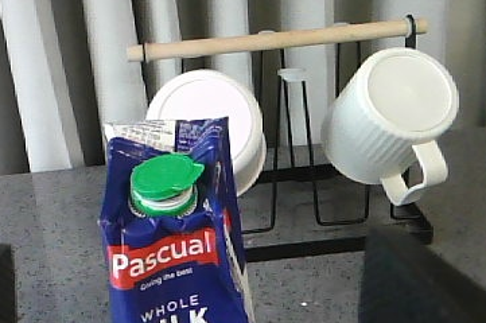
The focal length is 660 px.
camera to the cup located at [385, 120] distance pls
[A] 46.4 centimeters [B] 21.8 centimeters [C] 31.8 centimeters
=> [A] 46.4 centimeters
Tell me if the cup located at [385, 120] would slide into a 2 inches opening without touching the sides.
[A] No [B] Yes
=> [A] No
